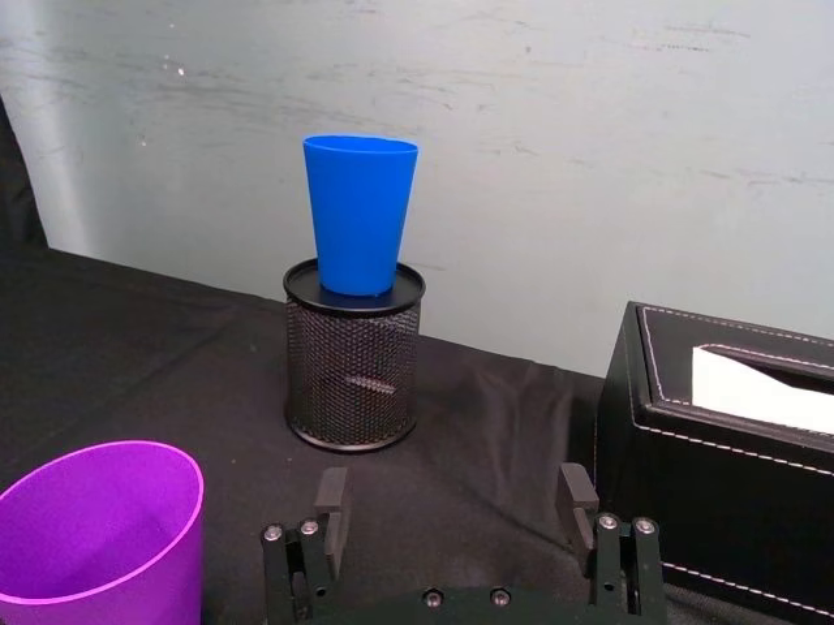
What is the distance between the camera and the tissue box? 21.1 centimetres
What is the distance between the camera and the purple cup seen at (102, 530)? 19.0 centimetres
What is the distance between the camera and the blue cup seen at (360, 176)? 25.4 centimetres
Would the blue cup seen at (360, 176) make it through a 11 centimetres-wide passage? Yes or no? yes
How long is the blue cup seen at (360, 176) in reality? 9.4 centimetres
